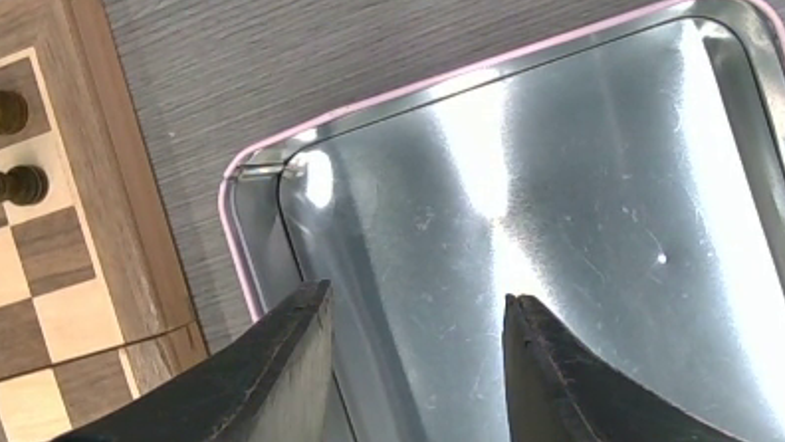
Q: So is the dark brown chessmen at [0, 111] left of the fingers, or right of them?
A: left
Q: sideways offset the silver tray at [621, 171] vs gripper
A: 2.8 in right
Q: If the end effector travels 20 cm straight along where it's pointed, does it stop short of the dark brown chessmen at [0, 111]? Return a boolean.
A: false
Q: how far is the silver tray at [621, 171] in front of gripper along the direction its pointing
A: 4.4 in
